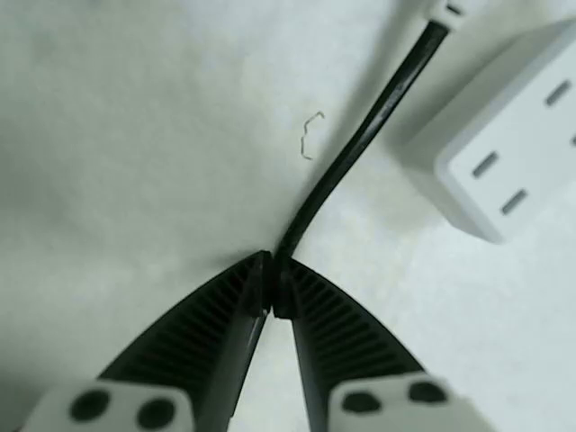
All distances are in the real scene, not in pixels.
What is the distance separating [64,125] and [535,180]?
114mm

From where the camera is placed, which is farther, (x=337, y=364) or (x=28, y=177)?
(x=28, y=177)

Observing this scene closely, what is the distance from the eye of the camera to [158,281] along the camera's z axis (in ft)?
0.403

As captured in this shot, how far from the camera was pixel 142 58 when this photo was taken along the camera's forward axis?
100 mm

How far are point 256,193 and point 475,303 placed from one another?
0.261 ft

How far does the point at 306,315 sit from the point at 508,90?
67mm

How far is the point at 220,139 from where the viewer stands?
108mm

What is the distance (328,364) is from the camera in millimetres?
84

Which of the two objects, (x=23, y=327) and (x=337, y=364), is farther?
(x=23, y=327)

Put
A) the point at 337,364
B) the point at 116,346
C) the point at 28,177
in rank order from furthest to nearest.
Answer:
1. the point at 116,346
2. the point at 28,177
3. the point at 337,364

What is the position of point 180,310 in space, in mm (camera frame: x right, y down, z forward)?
(-28, 22, 96)

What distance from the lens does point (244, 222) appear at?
0.117 m

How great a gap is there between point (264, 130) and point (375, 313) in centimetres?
6.8

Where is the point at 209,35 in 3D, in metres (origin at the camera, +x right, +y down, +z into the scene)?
(-0.021, -0.044, 0.099)

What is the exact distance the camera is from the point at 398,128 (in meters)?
0.109

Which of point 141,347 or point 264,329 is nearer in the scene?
point 141,347

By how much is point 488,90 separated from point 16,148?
0.117m

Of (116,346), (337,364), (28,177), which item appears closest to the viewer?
(337,364)

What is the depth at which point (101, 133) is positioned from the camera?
0.348 ft

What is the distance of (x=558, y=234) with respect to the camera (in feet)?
0.409

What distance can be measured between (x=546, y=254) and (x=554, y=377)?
52 millimetres

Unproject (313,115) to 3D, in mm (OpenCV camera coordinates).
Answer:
(4, -27, 107)

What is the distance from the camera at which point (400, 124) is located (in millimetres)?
109
